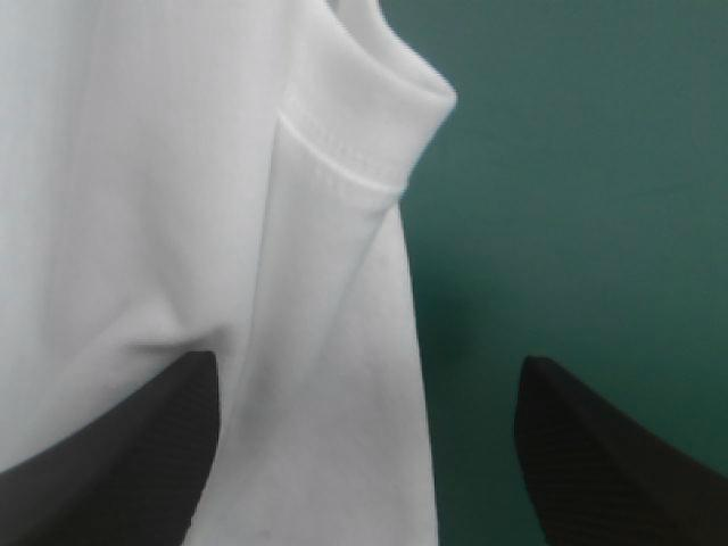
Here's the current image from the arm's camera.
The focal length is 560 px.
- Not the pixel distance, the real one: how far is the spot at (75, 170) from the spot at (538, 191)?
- It comes to 11.2 centimeters.
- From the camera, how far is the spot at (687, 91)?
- Somewhere near 14.6 centimeters.
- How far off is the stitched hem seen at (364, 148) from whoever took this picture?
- That's 13.1 centimeters.
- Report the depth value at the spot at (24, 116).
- Depth: 12.5 centimeters.
